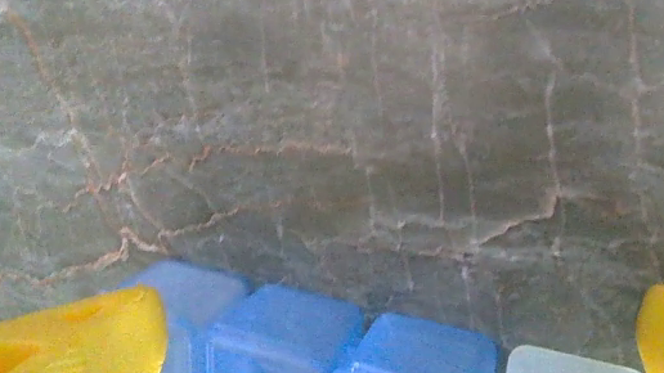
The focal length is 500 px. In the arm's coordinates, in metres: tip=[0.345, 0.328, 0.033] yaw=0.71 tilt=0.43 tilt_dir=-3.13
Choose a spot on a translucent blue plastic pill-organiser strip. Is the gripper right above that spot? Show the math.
Translucent blue plastic pill-organiser strip: pixel (273, 359)
Going straight down, the gripper lands at: (422, 280)
Offset right in the image ≈ -0.021 m
Offset up in the image ≈ -0.008 m
Image right, in the arm's axes = (cos(yaw), sin(yaw)) = (cos(0.71), sin(0.71)) = (0.758, 0.652)
Image up, in the arm's axes = (-sin(yaw), cos(yaw)) = (-0.652, 0.758)
Move = offset right * image right + offset up * image up = -0.021 * (0.758, 0.652) + (-0.008) * (-0.652, 0.758) = (-0.011, -0.020) m
Target = tip + move = (0.345, 0.328) + (-0.011, -0.020) = (0.334, 0.308) m
Distance to move = sqrt((-0.011)^2 + (-0.020)^2) = 0.023 m
Lined up (within 0.02 m)? 0.023 >= 0.02, so no
